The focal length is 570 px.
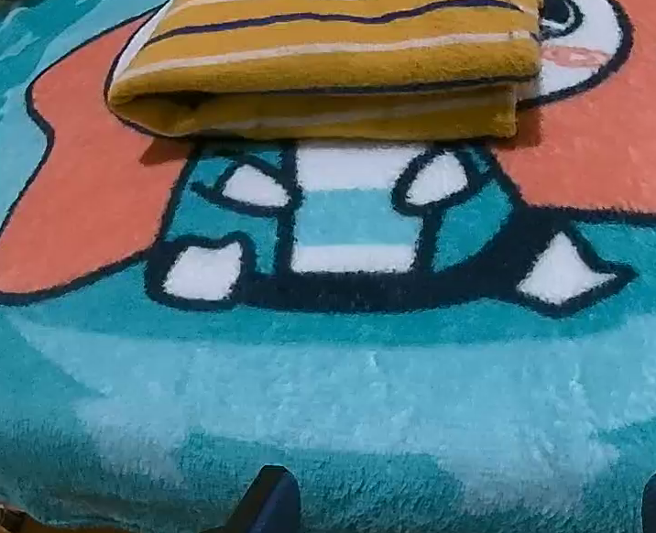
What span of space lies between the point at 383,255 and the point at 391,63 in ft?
0.272

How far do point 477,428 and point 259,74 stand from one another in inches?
7.04

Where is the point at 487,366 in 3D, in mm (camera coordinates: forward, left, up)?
(192, -56, -36)

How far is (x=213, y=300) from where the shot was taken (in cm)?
24.0

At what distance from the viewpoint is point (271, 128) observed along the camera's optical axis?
27.9 centimetres

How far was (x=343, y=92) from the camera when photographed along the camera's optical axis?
24.7 cm

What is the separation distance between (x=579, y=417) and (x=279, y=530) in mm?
122

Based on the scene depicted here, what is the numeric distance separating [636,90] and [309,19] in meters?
0.170

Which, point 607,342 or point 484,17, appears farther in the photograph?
point 484,17

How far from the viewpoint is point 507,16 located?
0.220 meters

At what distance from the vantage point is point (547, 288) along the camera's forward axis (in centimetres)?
20.4

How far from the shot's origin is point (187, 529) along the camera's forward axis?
0.244 metres

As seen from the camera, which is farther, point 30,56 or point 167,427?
point 30,56

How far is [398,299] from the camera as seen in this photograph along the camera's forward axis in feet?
0.714

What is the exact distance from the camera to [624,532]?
6.98 inches

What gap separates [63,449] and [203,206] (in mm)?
134

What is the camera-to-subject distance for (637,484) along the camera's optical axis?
164mm

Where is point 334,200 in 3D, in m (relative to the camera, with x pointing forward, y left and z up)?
(0.255, -0.003, 0.030)

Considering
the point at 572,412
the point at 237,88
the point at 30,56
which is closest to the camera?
the point at 572,412

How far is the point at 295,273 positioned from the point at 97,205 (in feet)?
0.458

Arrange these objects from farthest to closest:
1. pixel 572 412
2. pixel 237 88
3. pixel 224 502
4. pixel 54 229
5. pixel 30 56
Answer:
pixel 30 56
pixel 54 229
pixel 237 88
pixel 224 502
pixel 572 412

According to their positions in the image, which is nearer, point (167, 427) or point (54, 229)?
point (167, 427)

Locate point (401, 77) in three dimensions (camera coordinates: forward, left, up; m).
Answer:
(0.232, -0.028, 0.081)
